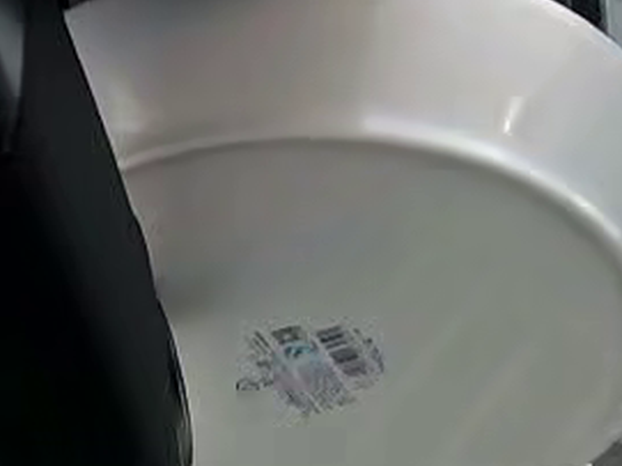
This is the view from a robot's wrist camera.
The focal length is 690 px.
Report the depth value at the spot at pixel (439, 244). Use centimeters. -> about 12.2 centimeters
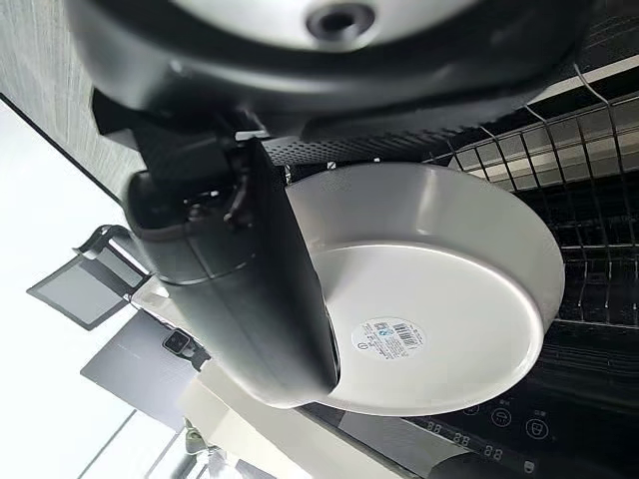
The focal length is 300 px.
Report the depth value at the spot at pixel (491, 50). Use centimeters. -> about 4.0 centimeters
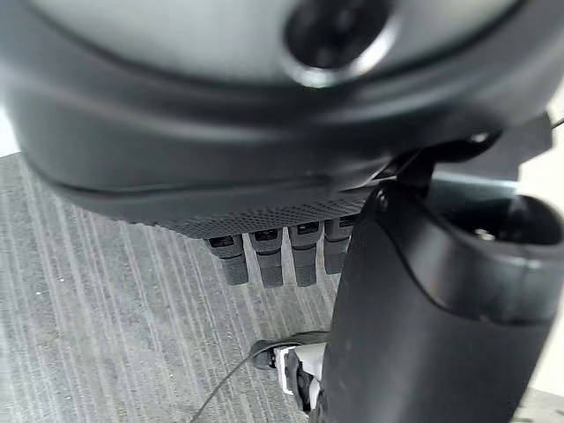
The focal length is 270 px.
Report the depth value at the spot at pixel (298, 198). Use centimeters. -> about 7.1 centimeters
